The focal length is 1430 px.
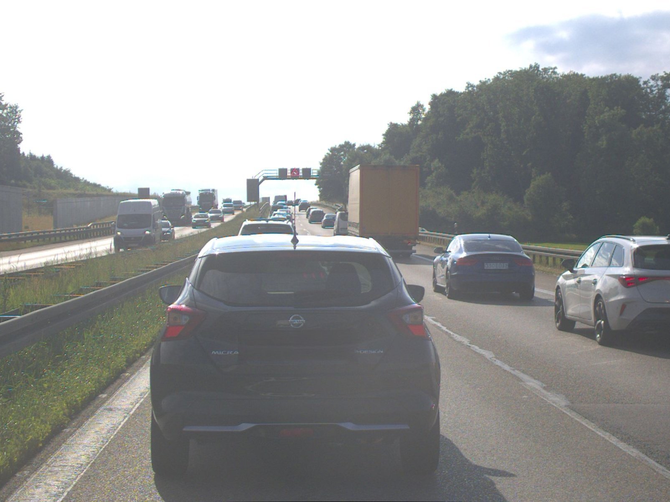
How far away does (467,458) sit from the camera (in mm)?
9617

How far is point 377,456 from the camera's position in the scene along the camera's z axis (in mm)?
9515

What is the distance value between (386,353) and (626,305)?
10.4 m

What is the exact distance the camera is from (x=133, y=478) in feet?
28.3

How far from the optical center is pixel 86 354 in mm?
14123

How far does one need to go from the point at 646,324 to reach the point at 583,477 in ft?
30.1

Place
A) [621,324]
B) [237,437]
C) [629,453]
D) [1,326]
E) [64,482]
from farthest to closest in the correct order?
[621,324], [1,326], [629,453], [64,482], [237,437]

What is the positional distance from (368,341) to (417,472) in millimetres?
842

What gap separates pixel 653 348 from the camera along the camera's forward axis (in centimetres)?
1846

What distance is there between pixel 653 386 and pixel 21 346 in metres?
6.14

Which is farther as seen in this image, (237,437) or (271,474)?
(271,474)

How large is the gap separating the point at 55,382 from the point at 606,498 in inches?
211

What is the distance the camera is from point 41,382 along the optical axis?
11327mm

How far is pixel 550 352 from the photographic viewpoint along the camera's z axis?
17.9 meters

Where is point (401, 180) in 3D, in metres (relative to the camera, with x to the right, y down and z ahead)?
(2.83, -2.99, 60.90)

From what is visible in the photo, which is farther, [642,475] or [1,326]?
[1,326]

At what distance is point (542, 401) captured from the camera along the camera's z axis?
12635 millimetres

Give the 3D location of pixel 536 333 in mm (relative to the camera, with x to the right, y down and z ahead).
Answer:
(2914, 1183, 20770)

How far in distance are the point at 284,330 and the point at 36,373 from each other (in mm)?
4858

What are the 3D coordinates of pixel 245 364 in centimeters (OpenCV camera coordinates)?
(-51, 64, 816)

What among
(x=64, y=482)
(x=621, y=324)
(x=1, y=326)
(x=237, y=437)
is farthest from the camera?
(x=621, y=324)

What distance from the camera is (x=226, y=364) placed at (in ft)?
27.0

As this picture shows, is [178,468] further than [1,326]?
No
